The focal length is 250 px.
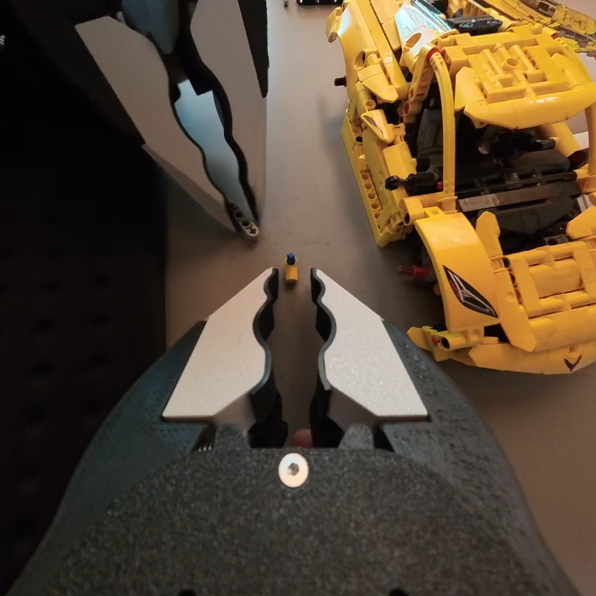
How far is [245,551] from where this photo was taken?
40mm

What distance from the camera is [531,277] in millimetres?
119

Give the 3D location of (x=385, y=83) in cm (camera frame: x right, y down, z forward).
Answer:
(5.1, -12.4, 14.4)

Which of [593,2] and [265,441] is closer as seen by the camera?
[265,441]

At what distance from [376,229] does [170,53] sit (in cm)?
15.1

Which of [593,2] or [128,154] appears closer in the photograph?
[128,154]

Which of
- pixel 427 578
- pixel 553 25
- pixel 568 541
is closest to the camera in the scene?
pixel 427 578

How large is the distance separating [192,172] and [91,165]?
0.081 m

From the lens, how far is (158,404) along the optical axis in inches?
2.59

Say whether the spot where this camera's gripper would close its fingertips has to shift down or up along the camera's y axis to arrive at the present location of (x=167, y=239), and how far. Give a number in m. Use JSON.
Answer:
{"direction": "up", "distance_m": 0.024}

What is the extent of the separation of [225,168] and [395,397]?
0.187 metres

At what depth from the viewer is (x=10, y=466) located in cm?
10.9

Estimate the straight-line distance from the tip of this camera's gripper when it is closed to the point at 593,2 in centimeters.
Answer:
38.7

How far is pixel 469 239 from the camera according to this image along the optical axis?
0.115 metres

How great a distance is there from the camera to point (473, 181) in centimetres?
13.3

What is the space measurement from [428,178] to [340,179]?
7.1cm

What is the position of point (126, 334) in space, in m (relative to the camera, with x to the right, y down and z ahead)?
(-0.092, 0.019, 0.133)

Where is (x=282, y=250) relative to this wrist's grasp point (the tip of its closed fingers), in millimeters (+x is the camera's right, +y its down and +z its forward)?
(-9, -17, 15)

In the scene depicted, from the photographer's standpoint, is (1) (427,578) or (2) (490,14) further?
(2) (490,14)

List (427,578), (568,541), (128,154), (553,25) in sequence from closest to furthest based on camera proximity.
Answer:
(427,578)
(568,541)
(128,154)
(553,25)

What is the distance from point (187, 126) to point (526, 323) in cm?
25.2

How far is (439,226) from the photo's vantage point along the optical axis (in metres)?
0.119

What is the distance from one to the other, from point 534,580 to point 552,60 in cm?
19.9

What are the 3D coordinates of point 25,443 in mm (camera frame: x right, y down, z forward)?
(-122, 65, 112)

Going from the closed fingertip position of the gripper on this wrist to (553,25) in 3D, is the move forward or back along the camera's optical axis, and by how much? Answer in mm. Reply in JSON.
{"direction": "forward", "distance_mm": 68}

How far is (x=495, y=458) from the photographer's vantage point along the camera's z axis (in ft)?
0.180

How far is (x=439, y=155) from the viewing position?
0.163 metres
